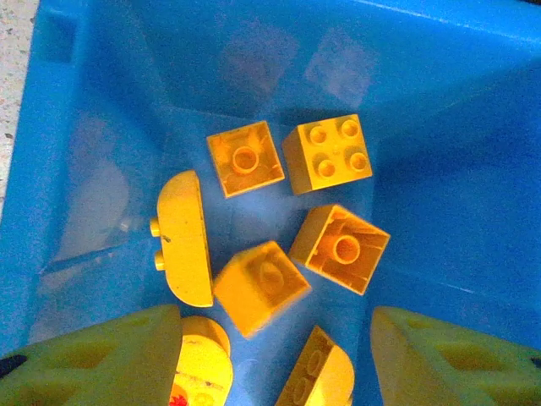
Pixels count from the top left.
Between the spot at pixel (x=51, y=323) and the spot at pixel (x=248, y=57), the nearer to the camera turns out to be the spot at pixel (x=51, y=323).
Behind the spot at pixel (x=423, y=173), at a greater camera distance, sits the spot at pixel (x=291, y=322), by 3.4 cm.
Depth-wise, of the spot at pixel (x=109, y=150) and the spot at pixel (x=420, y=296), the nearer is the spot at pixel (x=109, y=150).
By my estimate, the spot at pixel (x=382, y=196) is 18.9 cm from the camera.
As the crow flies, the spot at pixel (x=51, y=323) to the spot at pixel (x=420, y=296) is 13.9 cm.
